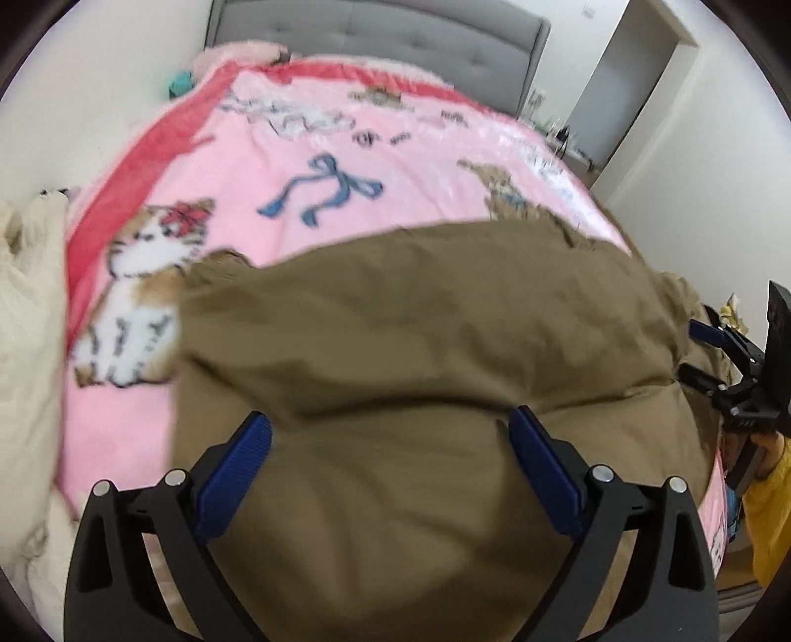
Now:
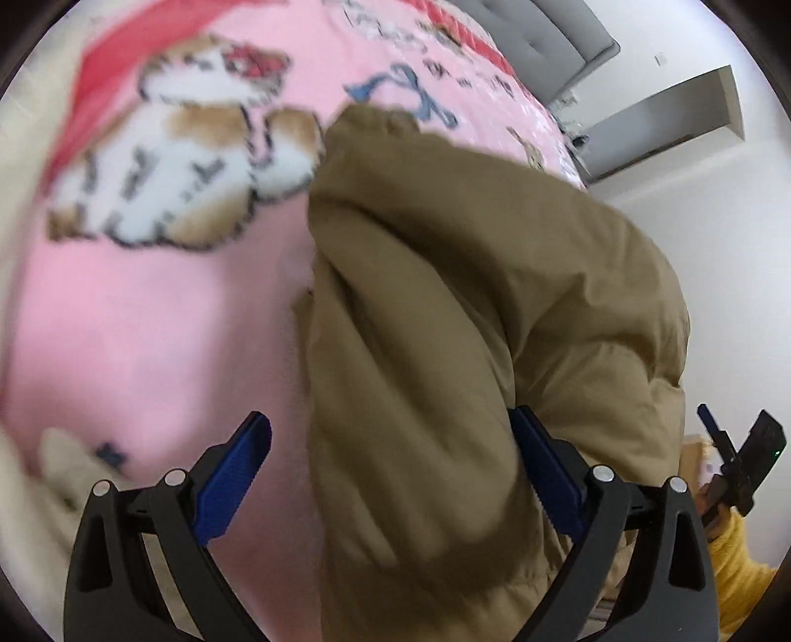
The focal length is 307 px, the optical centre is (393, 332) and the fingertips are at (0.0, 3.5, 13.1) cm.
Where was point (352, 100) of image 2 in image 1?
[264, 220]
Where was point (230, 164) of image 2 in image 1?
[172, 316]
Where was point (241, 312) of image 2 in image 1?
[190, 419]
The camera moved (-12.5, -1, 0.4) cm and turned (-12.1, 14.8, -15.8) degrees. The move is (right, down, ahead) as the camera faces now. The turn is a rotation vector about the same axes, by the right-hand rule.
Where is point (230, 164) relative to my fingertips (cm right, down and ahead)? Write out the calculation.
Match in image 1: (172, 316)
Lens distortion: too large to triangulate
Depth ≈ 14.6 cm
Right of the camera ≈ -9.9 cm
Down from the camera ≈ -10.3 cm
From the fingertips = (right, down, depth) − fingertips = (-9.9, -10.3, 14.6) − (0.0, 3.5, 13.1) = (-9.9, -13.8, 1.5) cm
Would the fingertips close on that exact spot? no
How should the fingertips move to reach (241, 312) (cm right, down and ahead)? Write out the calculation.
Match in image 1: (190, 419)
Lens distortion: too large to triangulate
Depth ≈ 14.0 cm
Right of the camera ≈ -7.6 cm
Down from the camera ≈ -1.0 cm
From the fingertips = (right, down, depth) − fingertips = (-7.6, -1.0, 14.0) − (0.0, 3.5, 13.1) = (-7.6, -4.5, 0.9) cm
Would the fingertips close on that exact spot? no
